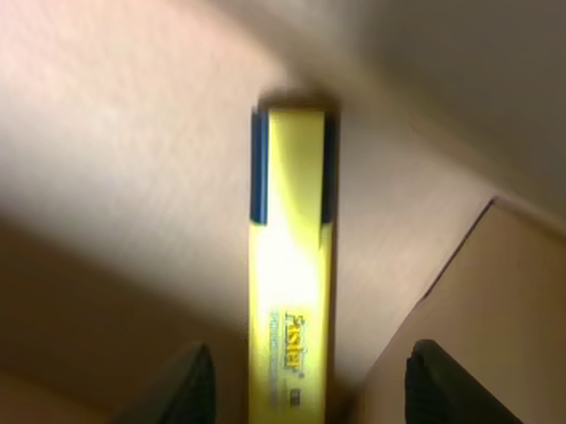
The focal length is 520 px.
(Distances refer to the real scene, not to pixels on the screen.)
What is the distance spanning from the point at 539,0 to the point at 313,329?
12.2 cm

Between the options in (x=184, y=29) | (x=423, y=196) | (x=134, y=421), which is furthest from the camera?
(x=423, y=196)

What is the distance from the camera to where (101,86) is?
0.488 feet

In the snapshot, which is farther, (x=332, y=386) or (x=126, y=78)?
(x=332, y=386)

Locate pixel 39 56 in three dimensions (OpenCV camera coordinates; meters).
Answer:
(-0.068, -0.043, 0.145)

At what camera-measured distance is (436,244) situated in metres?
0.17

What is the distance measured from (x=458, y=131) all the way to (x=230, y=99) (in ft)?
0.24

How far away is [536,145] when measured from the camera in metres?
0.17

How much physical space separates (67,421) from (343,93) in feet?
0.44

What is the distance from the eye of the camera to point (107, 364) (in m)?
0.18

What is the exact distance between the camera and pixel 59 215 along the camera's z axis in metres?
0.16

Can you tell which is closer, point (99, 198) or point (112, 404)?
point (99, 198)

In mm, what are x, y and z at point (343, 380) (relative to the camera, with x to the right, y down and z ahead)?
(22, 59, 185)

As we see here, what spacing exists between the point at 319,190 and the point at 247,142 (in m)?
0.03

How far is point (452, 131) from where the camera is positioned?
16.1cm

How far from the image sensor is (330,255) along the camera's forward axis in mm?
170

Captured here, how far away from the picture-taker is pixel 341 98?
155 millimetres

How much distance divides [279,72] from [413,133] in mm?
46

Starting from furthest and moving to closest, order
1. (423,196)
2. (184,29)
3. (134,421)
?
(423,196)
(184,29)
(134,421)

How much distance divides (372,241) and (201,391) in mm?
96

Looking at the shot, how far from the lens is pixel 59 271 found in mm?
165

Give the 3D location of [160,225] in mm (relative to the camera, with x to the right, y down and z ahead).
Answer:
(-38, 4, 163)

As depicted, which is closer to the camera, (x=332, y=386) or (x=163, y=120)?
(x=163, y=120)
